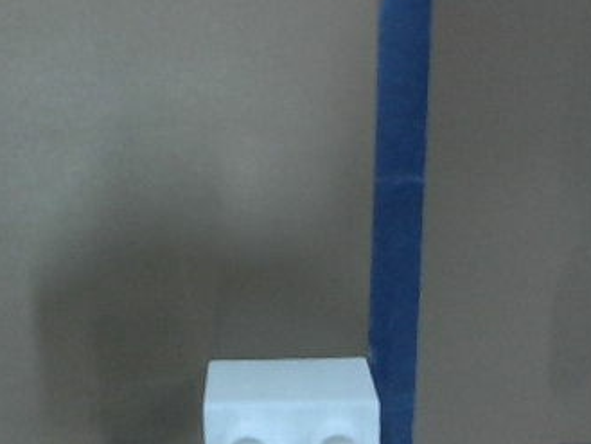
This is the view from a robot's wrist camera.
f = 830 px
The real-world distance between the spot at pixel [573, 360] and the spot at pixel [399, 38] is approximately 7 cm.
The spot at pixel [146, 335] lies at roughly 17 cm from the camera.
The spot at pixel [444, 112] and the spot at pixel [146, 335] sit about 7 cm from each other.
